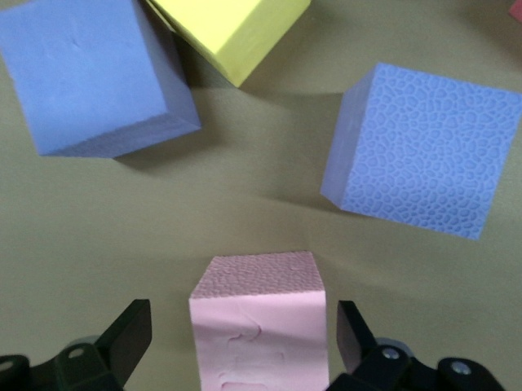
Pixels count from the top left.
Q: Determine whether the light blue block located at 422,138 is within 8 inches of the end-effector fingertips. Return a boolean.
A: true
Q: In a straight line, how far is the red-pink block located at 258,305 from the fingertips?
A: The fingertips are 3 centimetres from the red-pink block located at 258,305.
